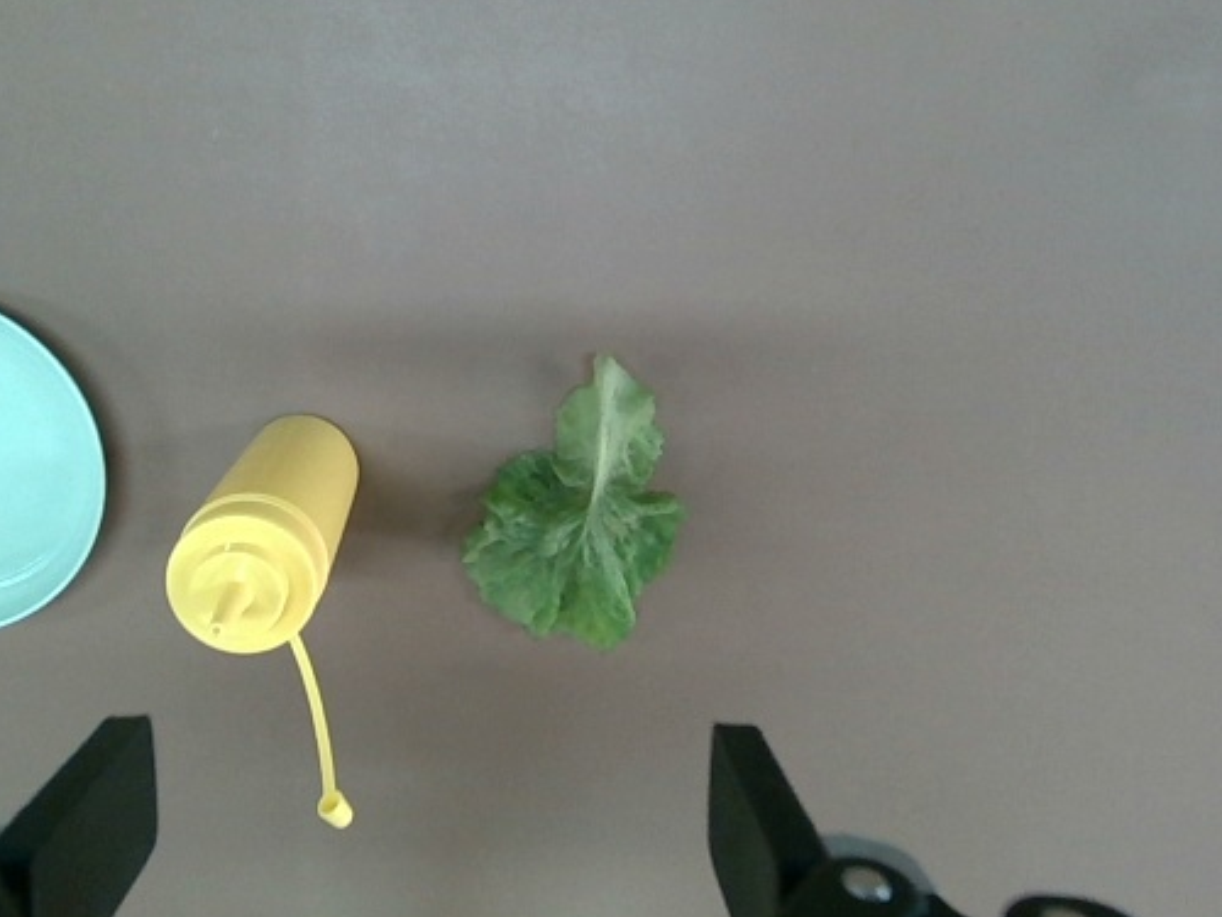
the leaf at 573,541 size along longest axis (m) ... 0.155
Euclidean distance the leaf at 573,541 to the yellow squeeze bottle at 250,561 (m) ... 0.215
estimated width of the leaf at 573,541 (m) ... 0.108
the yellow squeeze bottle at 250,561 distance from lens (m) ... 0.377
